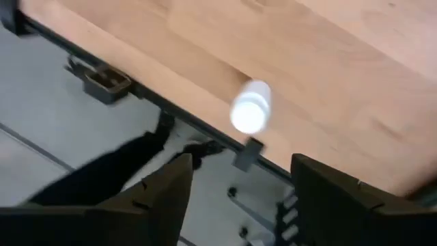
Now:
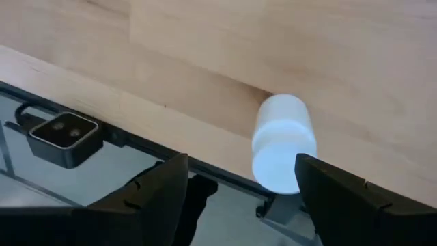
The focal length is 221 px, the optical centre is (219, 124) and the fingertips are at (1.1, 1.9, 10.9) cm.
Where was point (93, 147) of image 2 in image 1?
[122, 94]
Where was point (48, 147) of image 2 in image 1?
[97, 88]
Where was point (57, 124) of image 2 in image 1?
[103, 74]
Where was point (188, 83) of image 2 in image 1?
[198, 61]
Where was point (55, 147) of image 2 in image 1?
[102, 89]
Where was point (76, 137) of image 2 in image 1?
[115, 84]
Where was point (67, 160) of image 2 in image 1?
[107, 98]
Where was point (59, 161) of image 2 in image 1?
[101, 98]
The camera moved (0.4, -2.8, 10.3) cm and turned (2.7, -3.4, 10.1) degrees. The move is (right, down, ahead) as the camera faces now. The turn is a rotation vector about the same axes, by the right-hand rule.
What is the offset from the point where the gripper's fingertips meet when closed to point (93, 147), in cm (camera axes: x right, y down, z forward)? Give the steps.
In image 1: (122, 94)
Lens distortion: small
Corrected for the turn = (122, 94) rotated by (-2.7, 3.4, -10.1) degrees = (135, 121)
Shift in x = 135 - 93 = 42 px
Pixels from centre = 135 - 219 = -84 px
Depth = (focal length * move right - pixels from centre * move ahead) / shift = (221 * 0.4 - (-84) * 10.3) / 42 = (88.4 - (-865.2)) / 42 = 953.6 / 42 = 22.7 cm
Right of the camera = (x - centre x) * depth / focal length = (93 - 219) * 22.7 / 221 = -12.9 cm
Down from the camera = (y - centre y) * depth / focal length = (147 - 124) * 22.7 / 221 = 2.4 cm
From the fingertips = (right, down, depth) - fingertips = (-12.9, 2.4, 22.7) - (1.1, 1.9, 10.9) = (-14.0, 0.5, 11.8) cm
Between the fingers? no
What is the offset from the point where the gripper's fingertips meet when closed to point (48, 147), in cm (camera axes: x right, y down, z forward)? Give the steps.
In image 1: (97, 88)
Lens distortion: small
Corrected for the turn = (97, 88) rotated by (-2.7, 3.4, -10.1) degrees = (111, 120)
Shift in x = 111 - 48 = 63 px
Pixels from centre = 111 - 219 = -108 px
Depth = (focal length * move right - pixels from centre * move ahead) / shift = (221 * 0.4 - (-108) * 10.3) / 63 = (88.4 - (-1112.4)) / 63 = 1200.8 / 63 = 19.1 cm
Right of the camera ≈ -15.0 cm
Down from the camera ≈ 2.1 cm
From the fingertips = (right, down, depth) - fingertips = (-15.0, 2.1, 19.1) - (1.1, 1.9, 10.9) = (-16.1, 0.2, 8.2) cm
Between the fingers? no
